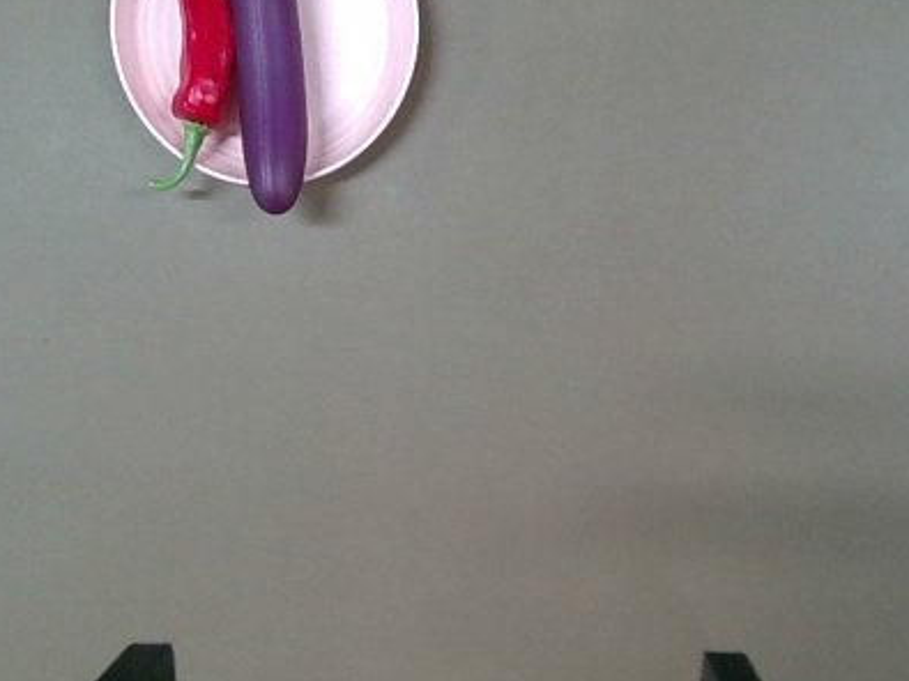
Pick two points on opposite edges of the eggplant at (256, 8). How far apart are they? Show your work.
True span ≈ 3.7 cm
Endpoints: (232, 11), (294, 6)
Apparent span = √((294 − 232)² + (11 − 6)²) = 62 px
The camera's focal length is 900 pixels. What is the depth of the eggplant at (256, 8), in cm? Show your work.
Distance = focal length × true span ÷ apparent span = 900 × 3.7 ÷ 62 = 53.7 cm
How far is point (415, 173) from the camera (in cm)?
59.5
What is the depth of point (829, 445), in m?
0.610
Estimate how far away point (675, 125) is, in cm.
58.3
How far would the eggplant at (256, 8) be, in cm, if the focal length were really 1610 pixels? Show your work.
Distance = focal length × true span ÷ apparent span = 1610 × 3.7 ÷ 62 = 96.1 cm
